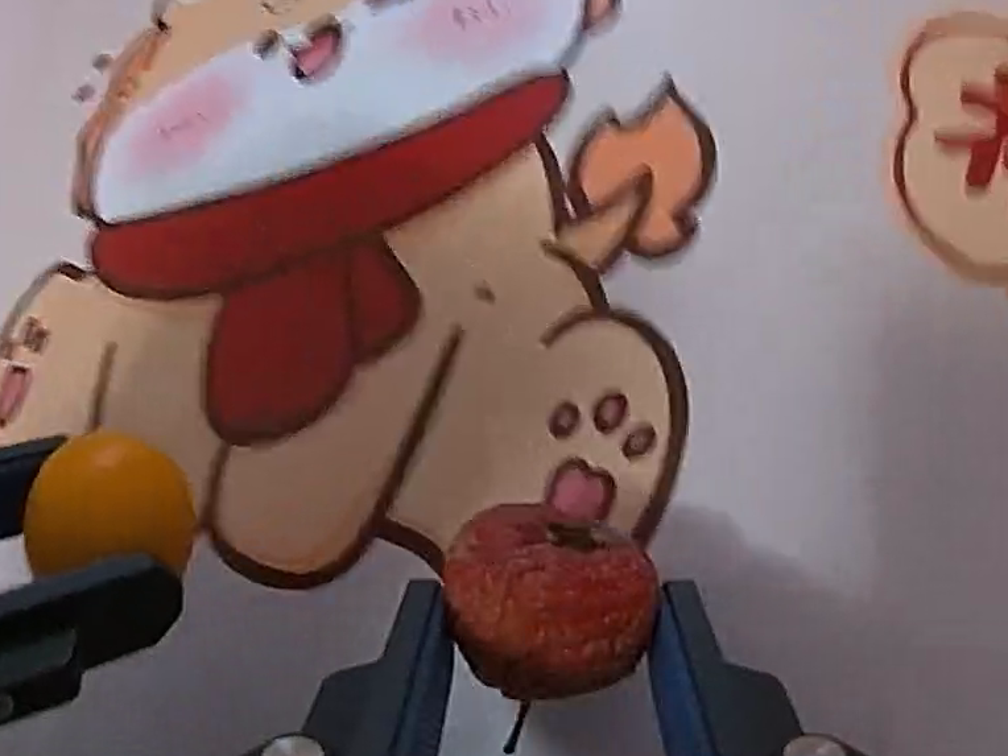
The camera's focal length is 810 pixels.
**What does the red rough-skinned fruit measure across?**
0.030 m

